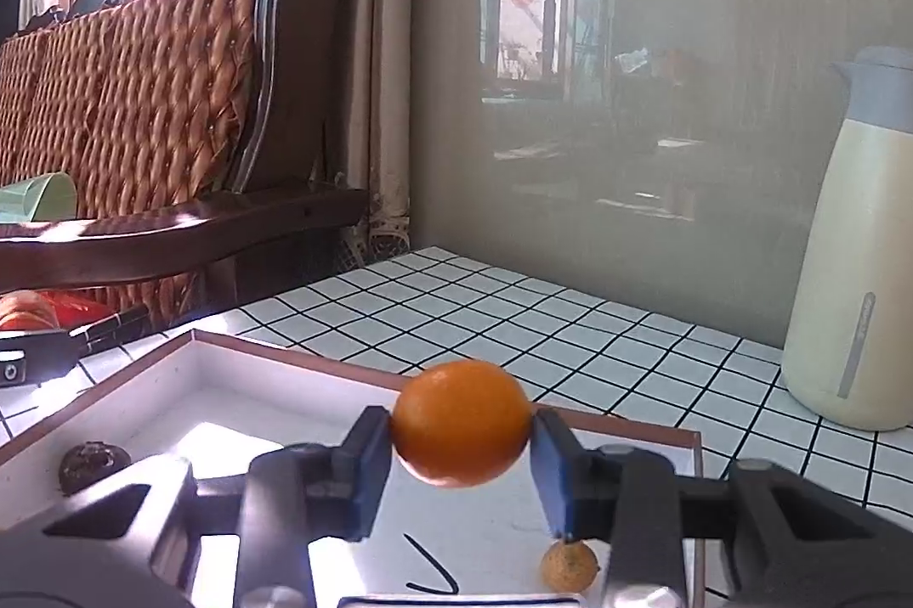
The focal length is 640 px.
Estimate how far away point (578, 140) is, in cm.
64.0
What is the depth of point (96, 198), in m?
0.868
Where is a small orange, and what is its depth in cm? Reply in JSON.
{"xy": [461, 418], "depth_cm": 13.0}
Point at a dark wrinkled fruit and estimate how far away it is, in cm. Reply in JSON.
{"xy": [93, 460], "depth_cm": 28.3}
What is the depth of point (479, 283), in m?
0.648
